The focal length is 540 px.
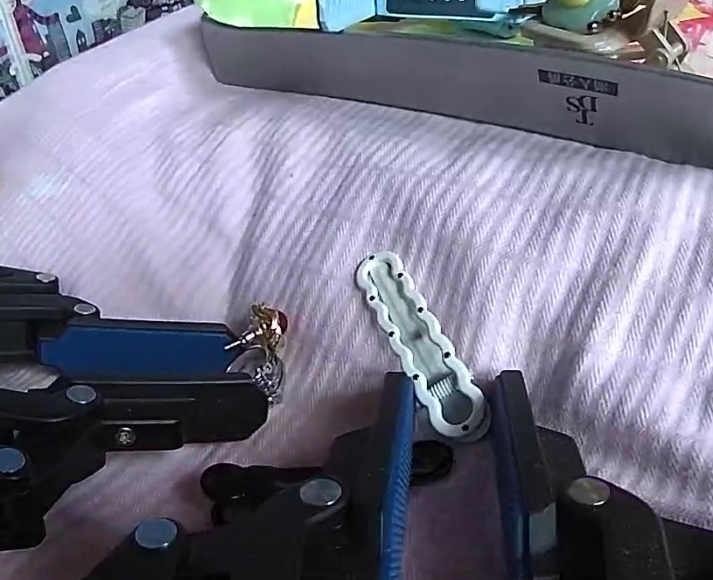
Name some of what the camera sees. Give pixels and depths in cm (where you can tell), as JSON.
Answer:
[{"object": "ring", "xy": [266, 359]}, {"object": "box", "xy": [616, 109], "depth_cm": 13.0}, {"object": "white wavy hair clip", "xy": [415, 328], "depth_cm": 12.6}]

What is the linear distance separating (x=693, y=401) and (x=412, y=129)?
12.0 cm

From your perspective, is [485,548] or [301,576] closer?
[301,576]

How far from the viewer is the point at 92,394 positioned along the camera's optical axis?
4.08 inches

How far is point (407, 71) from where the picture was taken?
0.546 feet

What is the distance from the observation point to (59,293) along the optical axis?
0.472 feet

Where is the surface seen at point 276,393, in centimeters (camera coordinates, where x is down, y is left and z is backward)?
(2.5, 2.0, -13.1)

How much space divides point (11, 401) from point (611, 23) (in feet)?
0.602

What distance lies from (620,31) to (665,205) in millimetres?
59

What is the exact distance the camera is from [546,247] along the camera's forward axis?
0.119 metres

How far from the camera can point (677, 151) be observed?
125 mm

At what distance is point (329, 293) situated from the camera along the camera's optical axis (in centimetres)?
14.1

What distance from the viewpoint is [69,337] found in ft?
0.437

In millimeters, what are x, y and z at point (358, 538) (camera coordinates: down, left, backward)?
(37, 1, -75)

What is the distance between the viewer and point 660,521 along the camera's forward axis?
0.065 metres

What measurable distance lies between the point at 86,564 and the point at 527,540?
0.305 feet

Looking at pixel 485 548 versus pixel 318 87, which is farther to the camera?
pixel 318 87

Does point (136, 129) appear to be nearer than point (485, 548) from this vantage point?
No
